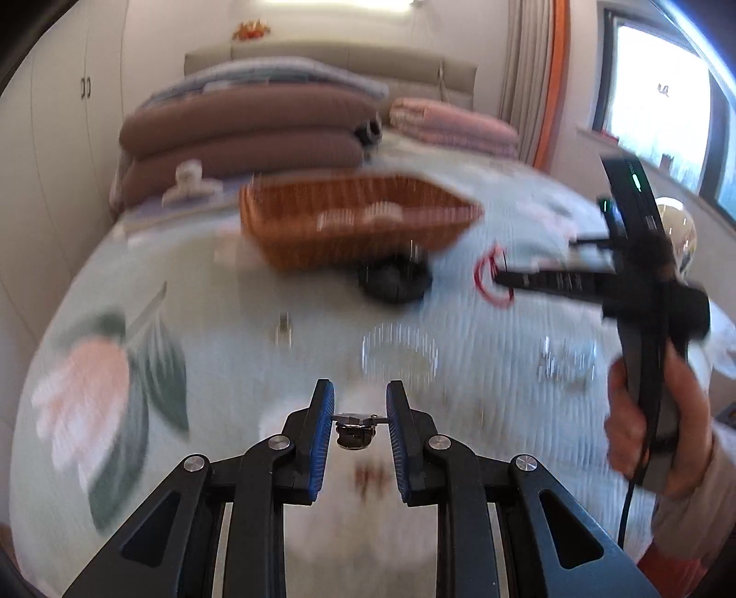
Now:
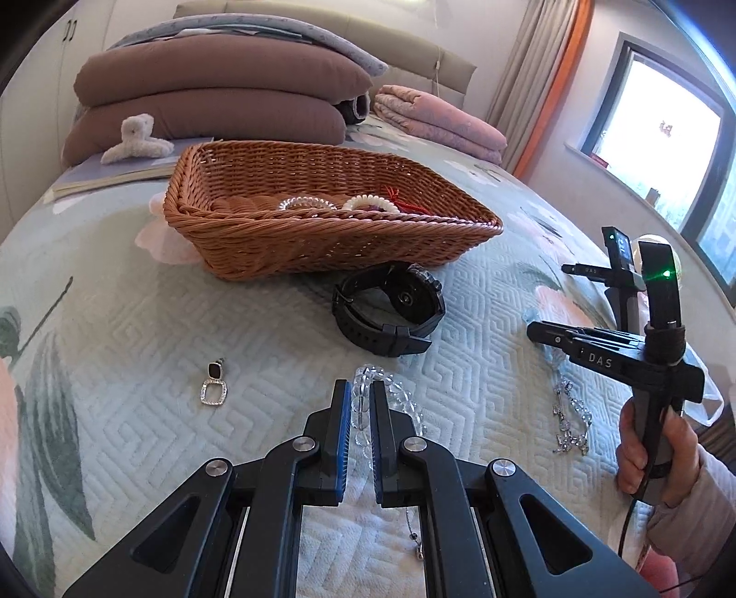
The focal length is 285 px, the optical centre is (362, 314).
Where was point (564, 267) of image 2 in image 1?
[570, 242]
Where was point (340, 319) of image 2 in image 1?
[364, 289]
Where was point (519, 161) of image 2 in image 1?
[537, 151]
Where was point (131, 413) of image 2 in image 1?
[227, 354]
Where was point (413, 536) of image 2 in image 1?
hidden
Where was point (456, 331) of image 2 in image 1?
[452, 294]
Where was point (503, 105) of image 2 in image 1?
[511, 99]
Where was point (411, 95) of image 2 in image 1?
[421, 108]
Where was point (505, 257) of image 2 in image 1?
[506, 239]
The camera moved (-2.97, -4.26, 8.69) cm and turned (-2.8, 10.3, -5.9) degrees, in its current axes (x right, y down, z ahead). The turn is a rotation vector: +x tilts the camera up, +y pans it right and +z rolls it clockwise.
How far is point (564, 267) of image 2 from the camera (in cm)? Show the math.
Match in image 1: (570, 242)
Lens distortion: too large to triangulate
Estimated depth ≈ 44.0 cm
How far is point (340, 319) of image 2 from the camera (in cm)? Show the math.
Match in image 1: (364, 289)
Lens distortion: small
Corrected for the turn = (364, 289) rotated by (2.8, -10.3, 5.9) degrees = (316, 272)
Shift in y = 272 - 319 = -47 px
Pixels from centre = 272 - 314 = -42 px
Depth = (focal length * move down - pixels from centre * move ahead) / shift = (285 * (-4.26) - (-42) * 8.69) / (-47) = (-1214.1 - (-364.98)) / (-47) = -849.12 / (-47) = 18.1 cm
